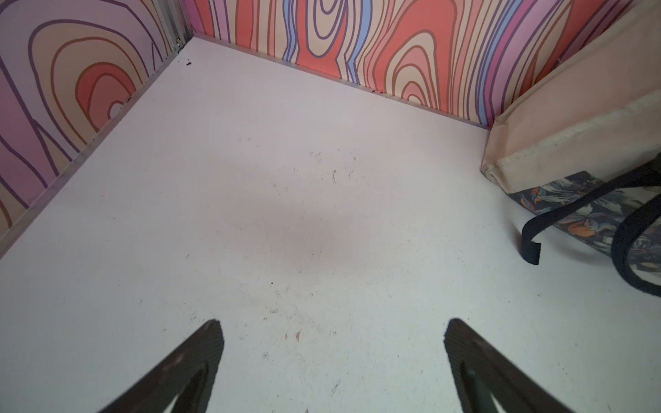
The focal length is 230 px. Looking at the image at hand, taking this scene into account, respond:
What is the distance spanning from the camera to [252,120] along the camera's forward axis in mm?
364

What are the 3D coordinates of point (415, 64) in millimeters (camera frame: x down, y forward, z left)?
(-245, 434, -158)

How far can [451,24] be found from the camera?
1.232 feet

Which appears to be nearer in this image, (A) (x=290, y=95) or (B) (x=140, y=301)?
(B) (x=140, y=301)

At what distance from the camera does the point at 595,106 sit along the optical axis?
285mm

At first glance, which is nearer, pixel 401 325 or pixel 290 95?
pixel 401 325

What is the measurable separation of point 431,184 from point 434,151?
74mm

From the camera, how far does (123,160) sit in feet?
0.969

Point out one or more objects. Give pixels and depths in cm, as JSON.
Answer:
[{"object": "bag", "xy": [572, 117], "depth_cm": 30.7}]

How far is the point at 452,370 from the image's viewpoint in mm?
91

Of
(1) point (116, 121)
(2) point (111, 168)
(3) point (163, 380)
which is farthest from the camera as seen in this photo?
(1) point (116, 121)

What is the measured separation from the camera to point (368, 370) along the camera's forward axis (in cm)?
24.4

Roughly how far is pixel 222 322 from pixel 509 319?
13.78 inches

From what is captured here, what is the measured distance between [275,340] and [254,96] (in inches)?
13.60

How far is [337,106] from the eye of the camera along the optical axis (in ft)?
1.367

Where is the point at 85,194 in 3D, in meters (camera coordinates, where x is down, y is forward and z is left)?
(-0.010, 0.268, 0.286)

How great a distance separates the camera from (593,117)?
0.924 feet

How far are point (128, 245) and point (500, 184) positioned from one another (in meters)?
0.542
